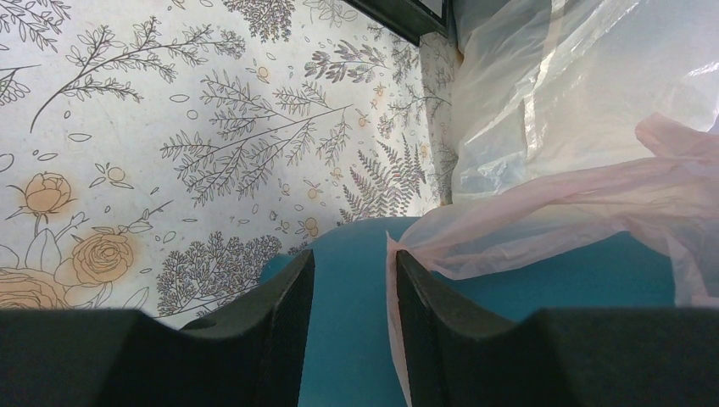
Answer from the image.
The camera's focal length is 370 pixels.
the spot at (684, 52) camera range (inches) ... 12.7
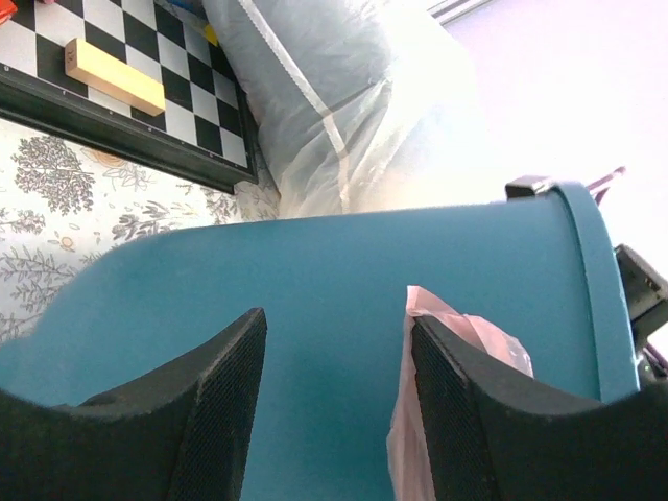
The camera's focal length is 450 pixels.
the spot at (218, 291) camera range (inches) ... 7.5
